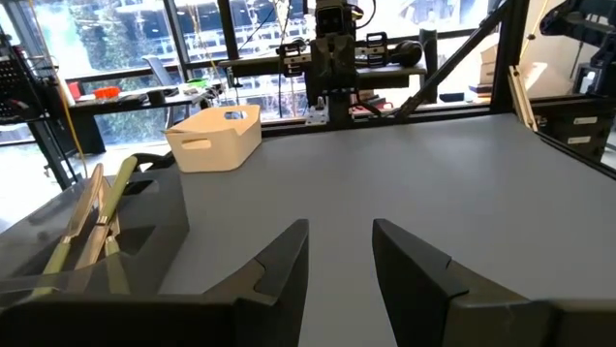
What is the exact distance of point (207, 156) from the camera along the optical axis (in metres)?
0.575

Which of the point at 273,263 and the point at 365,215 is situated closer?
the point at 273,263

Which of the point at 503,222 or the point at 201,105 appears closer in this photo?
the point at 503,222

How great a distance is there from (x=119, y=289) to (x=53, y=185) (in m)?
3.302

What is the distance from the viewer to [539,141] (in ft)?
1.803

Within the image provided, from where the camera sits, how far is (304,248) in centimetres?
8.4

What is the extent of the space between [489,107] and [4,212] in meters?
3.285

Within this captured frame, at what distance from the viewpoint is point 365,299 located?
280mm

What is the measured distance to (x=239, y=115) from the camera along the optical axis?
0.731 meters

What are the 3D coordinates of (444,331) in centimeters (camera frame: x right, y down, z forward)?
(2.6, 3.1, 6.0)

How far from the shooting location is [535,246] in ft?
1.032

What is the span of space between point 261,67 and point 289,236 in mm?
1218

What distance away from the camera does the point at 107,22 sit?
116.44 inches

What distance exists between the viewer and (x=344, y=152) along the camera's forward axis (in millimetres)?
602

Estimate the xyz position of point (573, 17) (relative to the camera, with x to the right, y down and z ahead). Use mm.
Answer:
(643, -376, 749)

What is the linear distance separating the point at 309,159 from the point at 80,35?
3.481 m

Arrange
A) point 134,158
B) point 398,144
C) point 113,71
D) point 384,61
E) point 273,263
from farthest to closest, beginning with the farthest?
point 113,71, point 398,144, point 384,61, point 134,158, point 273,263

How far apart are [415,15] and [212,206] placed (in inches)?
125.21

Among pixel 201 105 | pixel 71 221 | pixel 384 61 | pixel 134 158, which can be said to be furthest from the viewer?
pixel 201 105

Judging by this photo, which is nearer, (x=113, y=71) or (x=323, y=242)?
(x=323, y=242)

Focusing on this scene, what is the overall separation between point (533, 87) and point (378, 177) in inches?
132.82

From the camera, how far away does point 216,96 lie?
85.72 inches

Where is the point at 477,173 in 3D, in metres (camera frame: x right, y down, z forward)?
(0.254, 0.001, 0.467)
